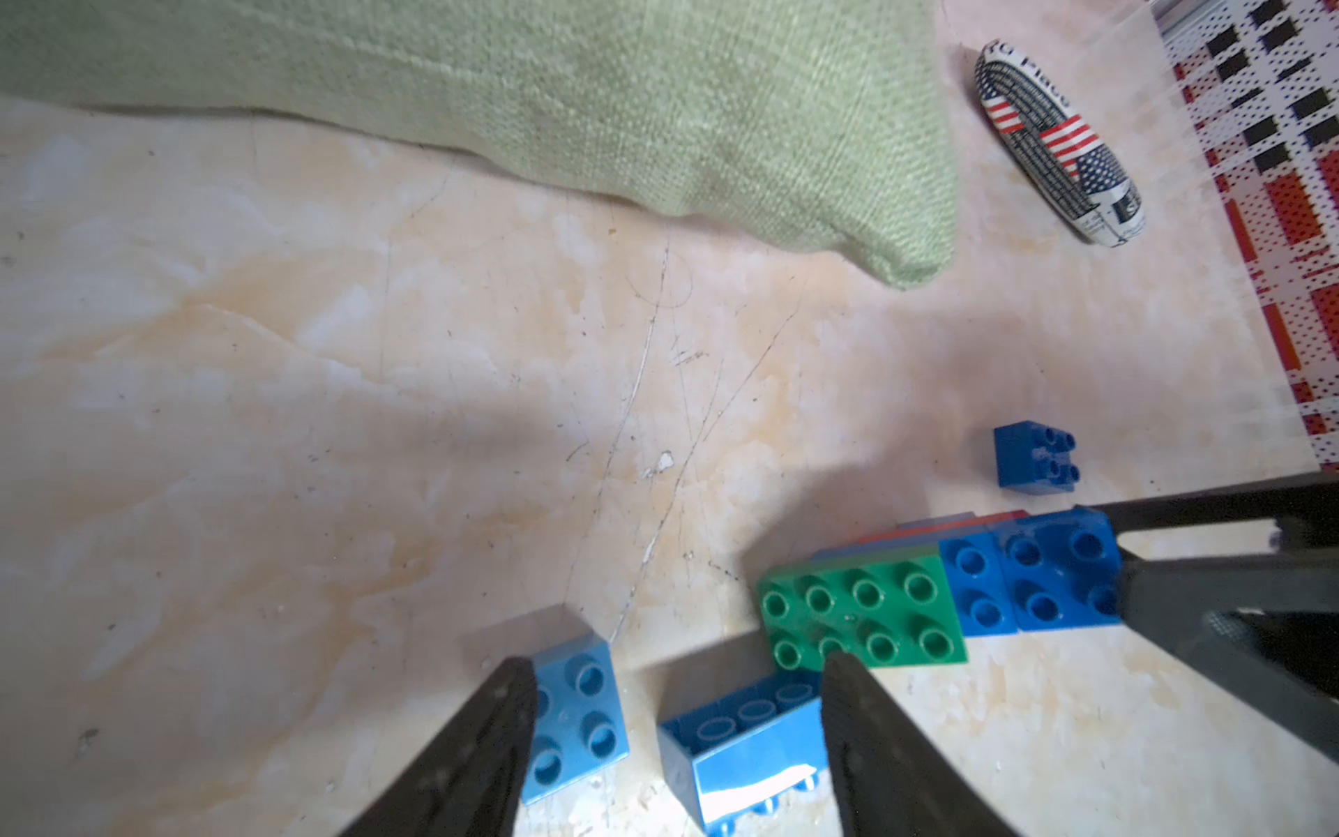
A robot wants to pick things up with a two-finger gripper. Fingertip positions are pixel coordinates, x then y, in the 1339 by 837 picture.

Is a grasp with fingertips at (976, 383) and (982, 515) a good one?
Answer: No

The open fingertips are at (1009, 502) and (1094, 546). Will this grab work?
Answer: No

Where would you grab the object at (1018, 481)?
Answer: [[1008, 523], [1043, 413]]

